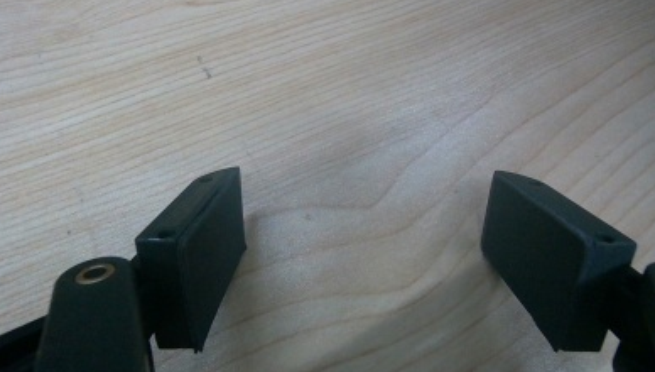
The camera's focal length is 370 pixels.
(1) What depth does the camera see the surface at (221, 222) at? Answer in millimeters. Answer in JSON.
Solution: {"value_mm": 78}
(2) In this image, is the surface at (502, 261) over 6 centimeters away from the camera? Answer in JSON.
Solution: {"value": true}
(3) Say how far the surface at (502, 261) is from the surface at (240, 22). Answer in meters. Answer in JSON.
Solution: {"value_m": 0.126}
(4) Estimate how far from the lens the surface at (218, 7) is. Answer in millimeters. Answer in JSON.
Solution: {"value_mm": 148}
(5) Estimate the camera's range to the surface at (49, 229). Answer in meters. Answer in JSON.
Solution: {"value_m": 0.108}
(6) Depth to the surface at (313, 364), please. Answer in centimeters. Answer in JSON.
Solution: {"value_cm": 9.3}
